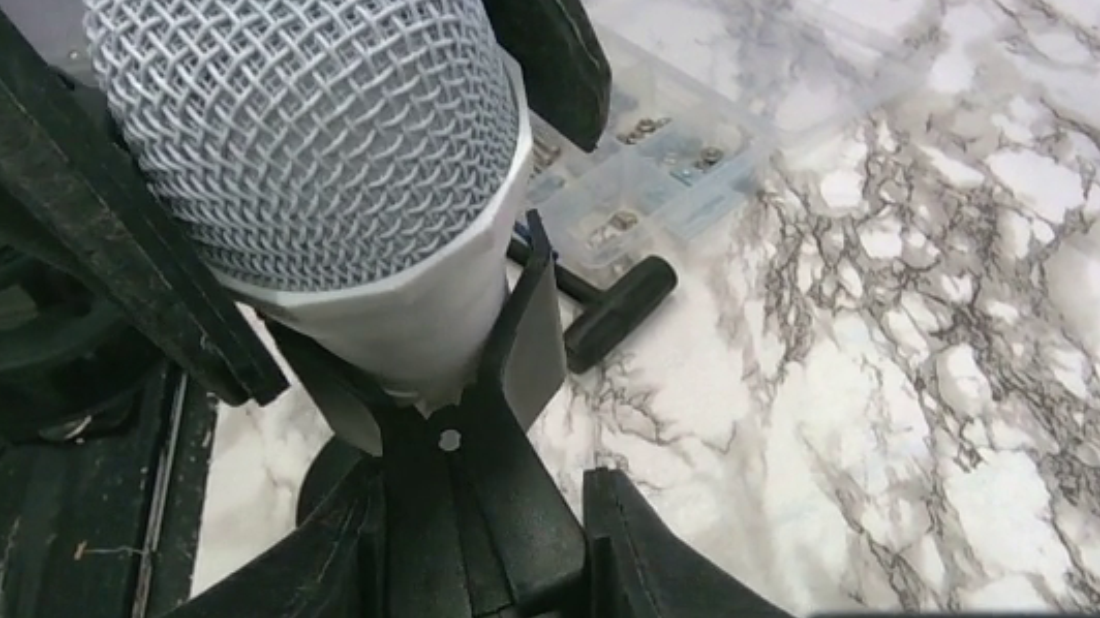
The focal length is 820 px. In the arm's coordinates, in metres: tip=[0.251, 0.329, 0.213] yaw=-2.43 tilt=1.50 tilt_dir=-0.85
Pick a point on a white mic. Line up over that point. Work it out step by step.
White mic: pixel (315, 96)
Going straight down, the gripper lands at: (501, 485)
Gap right in the picture ≈ -0.007 m
Gap up in the picture ≈ -0.002 m
Picture right, in the arm's axes = (cos(yaw), sin(yaw)) = (cos(-2.43), sin(-2.43)) = (-0.757, -0.653)
Picture up, in the arm's axes = (-sin(yaw), cos(yaw)) = (0.653, -0.757)
Move = gap right × picture right + gap up × picture up = -0.007 × (-0.757, -0.653) + (-0.002) × (0.653, -0.757) = (0.004, 0.006) m
New position = tip + move = (0.251, 0.329) + (0.004, 0.006) = (0.255, 0.335) m
Length of the move = √(0.004² + 0.006²) = 0.007 m
Already lined up (within 0.02 m)? 0.007 < 0.02, so yes
